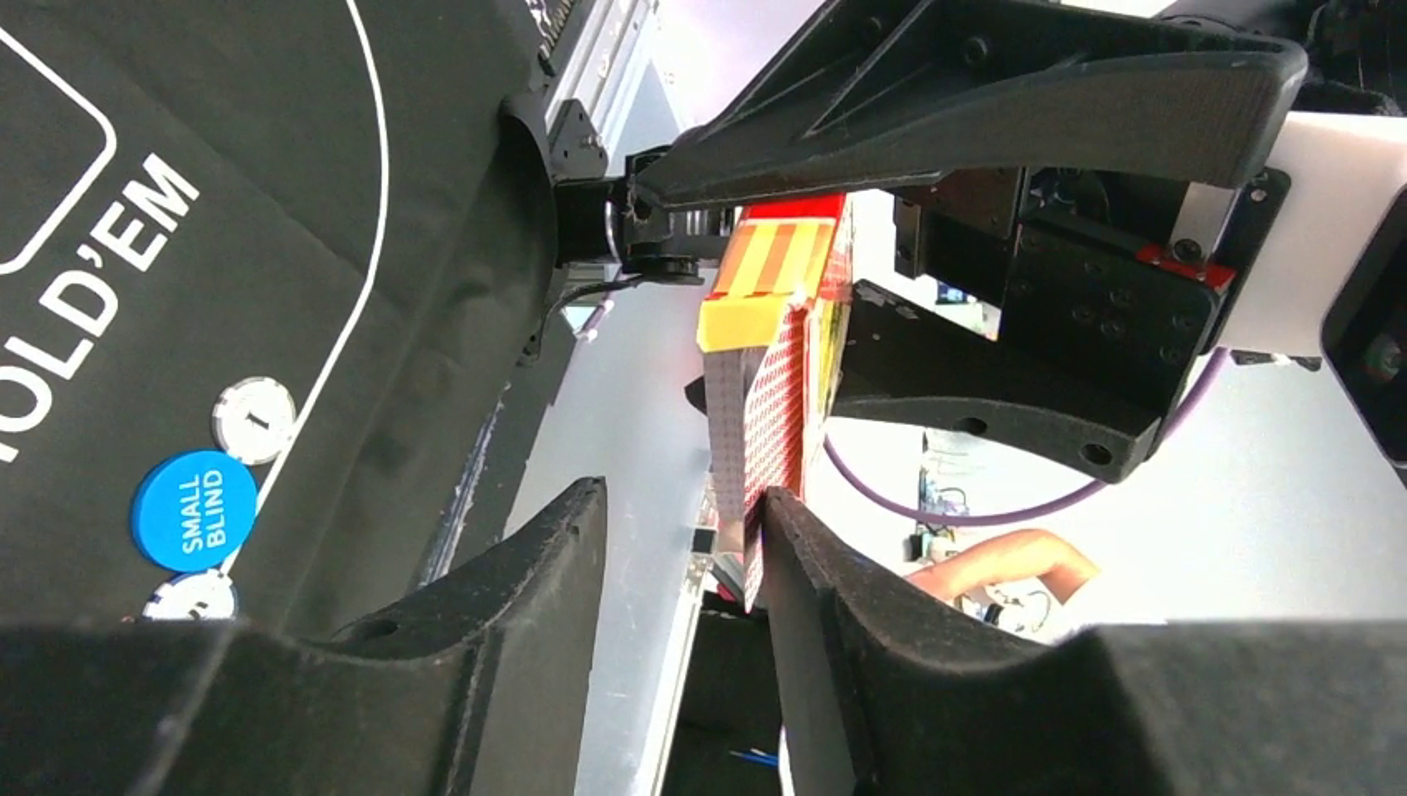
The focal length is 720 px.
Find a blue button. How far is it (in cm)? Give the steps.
Location: (193, 509)
Endpoints: (133, 511), (254, 511)
Apparent span = 254 - 133 = 121 px
Physical span ~ 4.7 cm
Depth = focal length * physical span / apparent span = 720 * 4.7 / 121 = 28.0 cm
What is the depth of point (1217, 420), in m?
2.511
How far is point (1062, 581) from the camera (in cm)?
106.7
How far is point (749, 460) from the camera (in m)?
0.132
